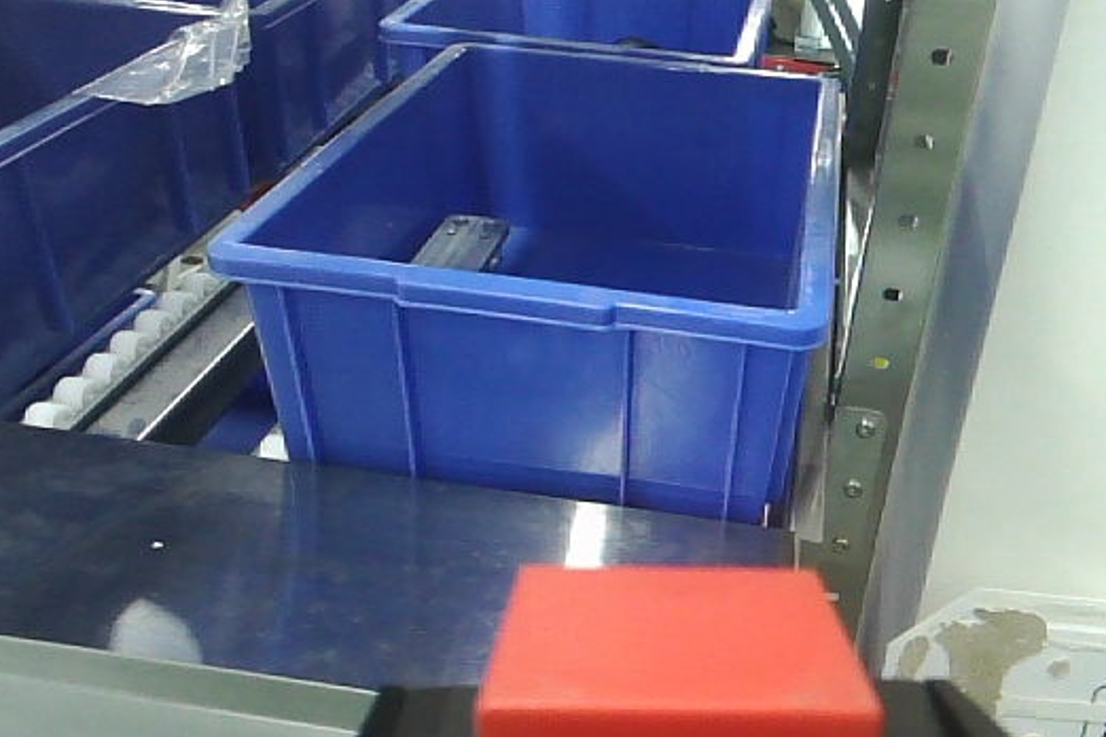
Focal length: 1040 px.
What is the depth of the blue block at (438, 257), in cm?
60.1
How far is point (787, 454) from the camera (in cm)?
64.0
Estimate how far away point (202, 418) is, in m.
0.755
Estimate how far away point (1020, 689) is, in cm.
90.8
